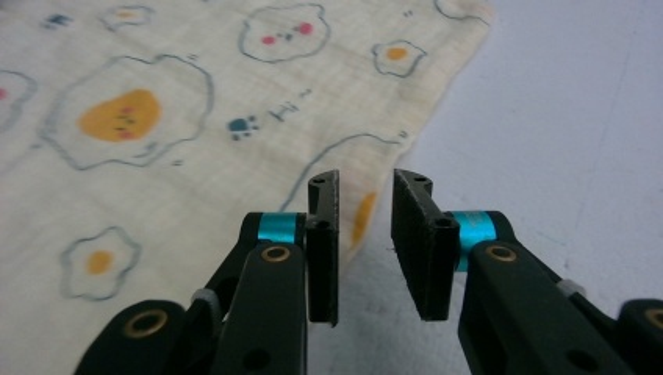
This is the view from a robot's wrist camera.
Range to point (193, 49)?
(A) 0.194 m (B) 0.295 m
A

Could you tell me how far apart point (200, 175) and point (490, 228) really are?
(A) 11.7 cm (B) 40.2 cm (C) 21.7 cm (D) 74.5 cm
A

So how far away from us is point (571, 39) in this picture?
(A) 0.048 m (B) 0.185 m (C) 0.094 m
B

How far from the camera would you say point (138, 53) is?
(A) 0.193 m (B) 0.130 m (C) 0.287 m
A

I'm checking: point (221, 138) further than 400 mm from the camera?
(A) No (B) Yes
A

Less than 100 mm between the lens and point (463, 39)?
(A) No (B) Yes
A

